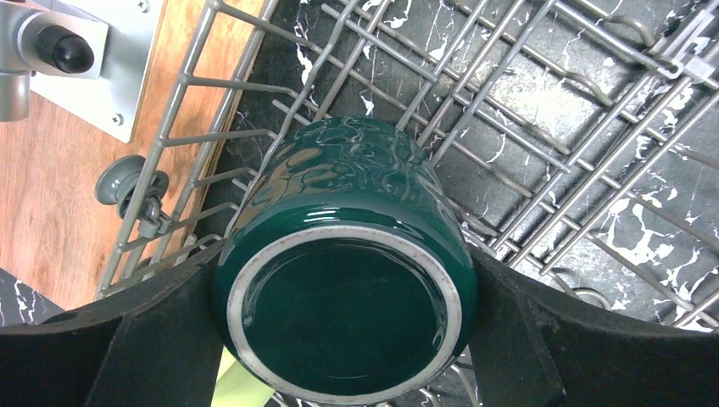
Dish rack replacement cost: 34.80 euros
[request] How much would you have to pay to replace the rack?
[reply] Replacing it would cost 34.80 euros.
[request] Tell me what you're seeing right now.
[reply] I see a glossy dark green ceramic piece between my dark gripper fingers, with a grey wire rack, a marbled surface and some wood with a metal plate around it.
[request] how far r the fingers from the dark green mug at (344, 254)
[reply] 52 mm away.
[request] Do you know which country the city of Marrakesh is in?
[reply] Marrakesh is in Morocco.
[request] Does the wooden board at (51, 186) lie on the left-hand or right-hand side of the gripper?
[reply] Hmm, left.
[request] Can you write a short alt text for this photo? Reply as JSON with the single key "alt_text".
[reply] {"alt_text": "A shiny dark green ceramic piece between dark gripper fingers, over a grey wire rack on a black and white marbled surface"}
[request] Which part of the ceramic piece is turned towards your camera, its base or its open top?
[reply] Its base is turned towards my camera.
